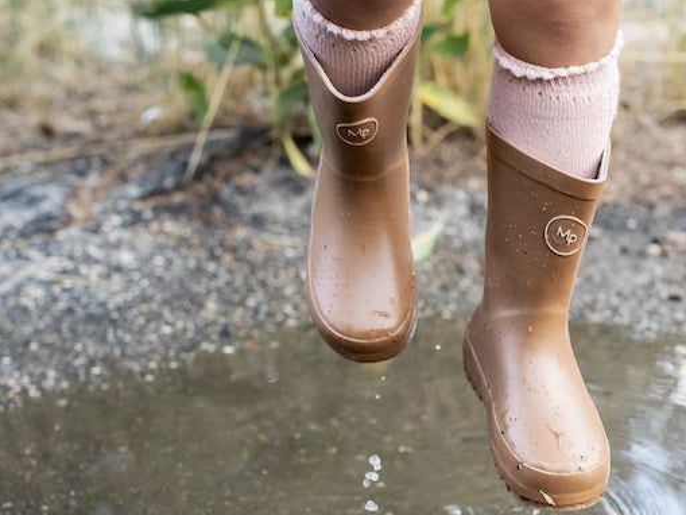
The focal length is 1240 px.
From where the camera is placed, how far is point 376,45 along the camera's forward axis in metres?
1.42

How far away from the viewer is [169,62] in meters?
3.15

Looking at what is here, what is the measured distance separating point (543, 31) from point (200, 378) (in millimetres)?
978

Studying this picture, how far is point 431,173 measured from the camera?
2877 millimetres

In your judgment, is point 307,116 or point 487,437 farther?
point 307,116

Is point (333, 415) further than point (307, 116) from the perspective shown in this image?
No

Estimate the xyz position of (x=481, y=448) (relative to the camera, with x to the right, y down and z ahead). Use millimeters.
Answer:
(207, 284, 1832)

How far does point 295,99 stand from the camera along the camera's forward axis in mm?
2623

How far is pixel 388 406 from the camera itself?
196 cm

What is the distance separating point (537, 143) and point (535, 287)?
0.61ft

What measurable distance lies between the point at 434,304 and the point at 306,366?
12.9 inches

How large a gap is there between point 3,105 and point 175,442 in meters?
2.06

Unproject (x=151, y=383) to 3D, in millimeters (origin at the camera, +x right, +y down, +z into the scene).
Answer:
(-317, 210, 2086)

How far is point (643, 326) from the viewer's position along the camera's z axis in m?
2.23

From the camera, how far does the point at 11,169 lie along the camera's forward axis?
10.2ft

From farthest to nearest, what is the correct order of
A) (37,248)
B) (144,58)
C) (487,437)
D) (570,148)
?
1. (144,58)
2. (37,248)
3. (487,437)
4. (570,148)

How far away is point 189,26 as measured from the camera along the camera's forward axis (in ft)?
12.0

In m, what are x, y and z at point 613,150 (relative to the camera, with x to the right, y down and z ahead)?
(0.68, -0.27, 3.07)

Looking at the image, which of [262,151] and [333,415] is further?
[262,151]

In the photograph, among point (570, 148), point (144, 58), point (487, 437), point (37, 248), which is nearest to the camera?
point (570, 148)

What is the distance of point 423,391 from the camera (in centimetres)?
201

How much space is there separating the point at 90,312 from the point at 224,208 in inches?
20.0

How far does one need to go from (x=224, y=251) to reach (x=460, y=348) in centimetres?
62
